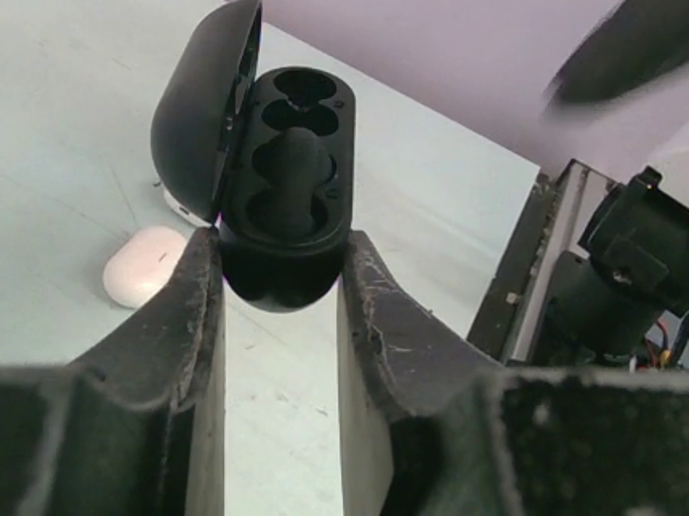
The white earbud @ x=145, y=265 is how far from the black charging case @ x=286, y=185?
31.2 cm
is the lid @ x=194, y=120 over 3 cm wide
True or false?
False
